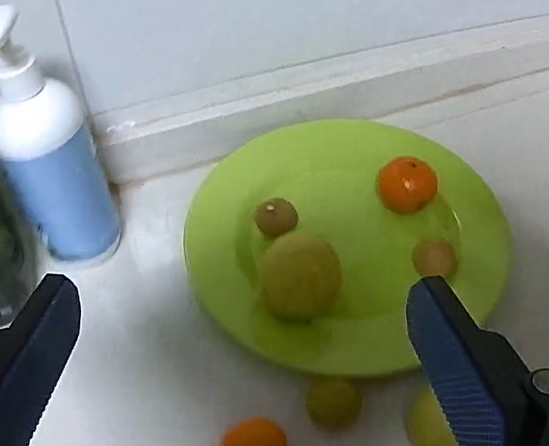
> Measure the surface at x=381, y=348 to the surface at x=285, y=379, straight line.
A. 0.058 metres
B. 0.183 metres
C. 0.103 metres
A
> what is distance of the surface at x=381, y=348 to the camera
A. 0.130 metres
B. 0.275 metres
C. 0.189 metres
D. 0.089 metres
B
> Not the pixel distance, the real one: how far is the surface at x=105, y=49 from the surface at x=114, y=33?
0.013 metres.
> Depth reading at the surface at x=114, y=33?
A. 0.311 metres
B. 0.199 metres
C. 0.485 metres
A
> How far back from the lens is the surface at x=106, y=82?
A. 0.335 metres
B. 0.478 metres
A
